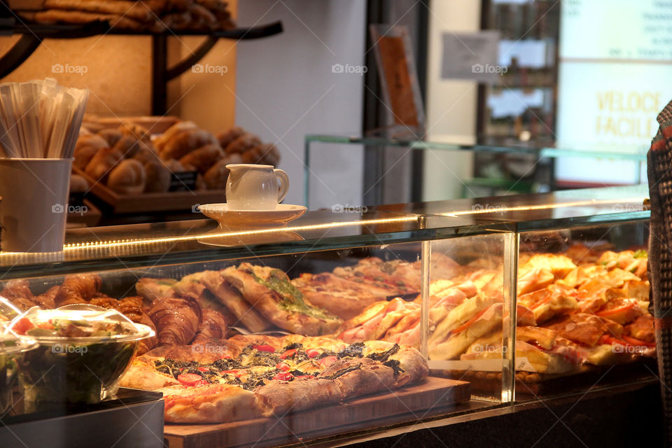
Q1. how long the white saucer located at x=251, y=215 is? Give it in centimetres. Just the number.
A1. 13.9

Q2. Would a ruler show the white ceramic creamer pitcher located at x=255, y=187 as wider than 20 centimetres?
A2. no

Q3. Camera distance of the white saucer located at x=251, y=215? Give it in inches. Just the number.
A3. 67.5

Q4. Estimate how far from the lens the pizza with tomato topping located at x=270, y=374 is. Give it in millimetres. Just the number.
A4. 1650

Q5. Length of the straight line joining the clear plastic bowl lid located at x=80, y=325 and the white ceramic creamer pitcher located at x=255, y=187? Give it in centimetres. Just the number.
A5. 34.3

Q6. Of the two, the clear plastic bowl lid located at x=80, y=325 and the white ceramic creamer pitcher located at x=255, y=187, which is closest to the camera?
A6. clear plastic bowl lid

